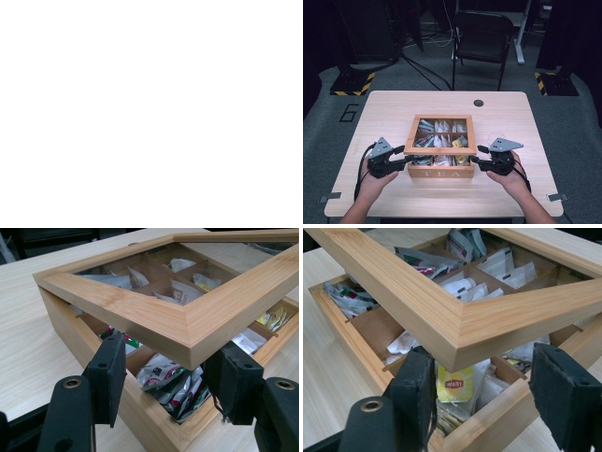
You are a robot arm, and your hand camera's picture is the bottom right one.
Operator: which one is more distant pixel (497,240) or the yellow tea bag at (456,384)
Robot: Pixel (497,240).
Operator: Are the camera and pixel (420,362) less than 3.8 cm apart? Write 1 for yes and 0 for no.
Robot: 0
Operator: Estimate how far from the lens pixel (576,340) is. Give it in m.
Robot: 0.190 m.
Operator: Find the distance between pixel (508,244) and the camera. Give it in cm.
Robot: 30.6 cm.
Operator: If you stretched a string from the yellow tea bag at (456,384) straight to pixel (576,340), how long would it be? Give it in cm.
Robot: 9.8 cm.
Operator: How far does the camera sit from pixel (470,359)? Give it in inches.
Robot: 3.3 in.
